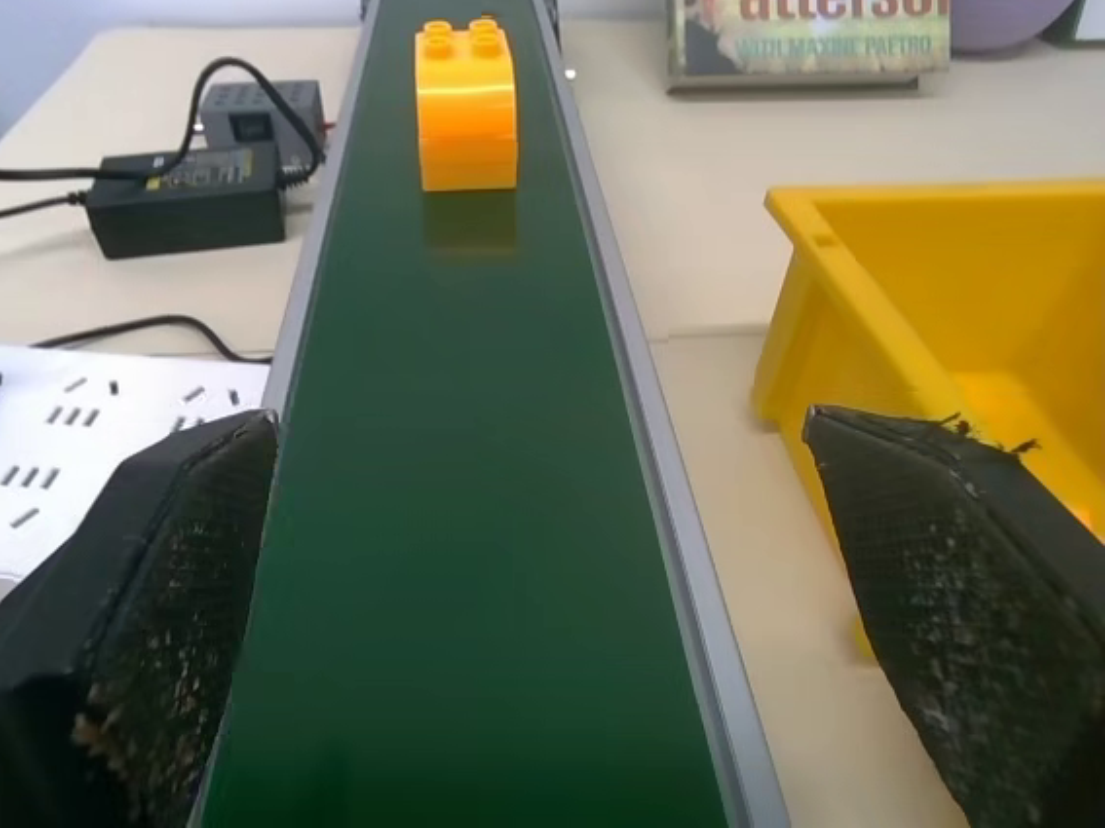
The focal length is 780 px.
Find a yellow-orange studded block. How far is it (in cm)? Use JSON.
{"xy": [466, 76], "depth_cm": 25.0}
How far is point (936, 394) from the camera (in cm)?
17.3
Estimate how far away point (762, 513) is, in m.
0.247
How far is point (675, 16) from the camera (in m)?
0.478
